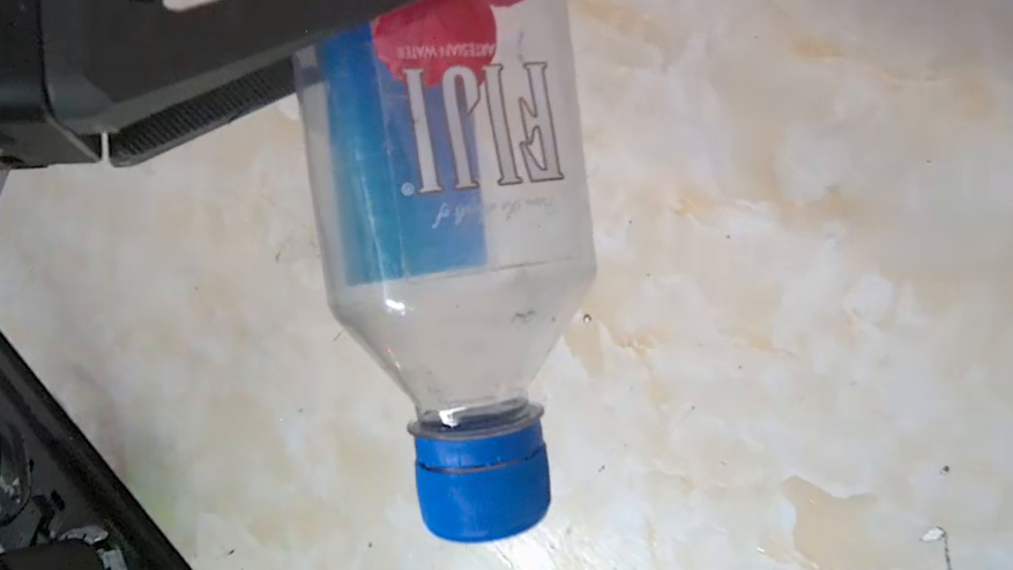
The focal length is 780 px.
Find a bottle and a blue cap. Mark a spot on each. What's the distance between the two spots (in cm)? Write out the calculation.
Bottle: pixel (437, 101), depth ≈ 15.9 cm
Blue cap: pixel (483, 467), depth ≈ 16.4 cm
Offset across the image ≈ 7.2 cm
Depth offset = 16.4 − 15.9 = 0.5 cm
Total distance = √(offset across the image² + depth offset²) = √(7.2² + 0.5²) = 7.2 cm
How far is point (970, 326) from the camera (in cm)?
26.9
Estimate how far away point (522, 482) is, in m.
0.17
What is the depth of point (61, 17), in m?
0.11
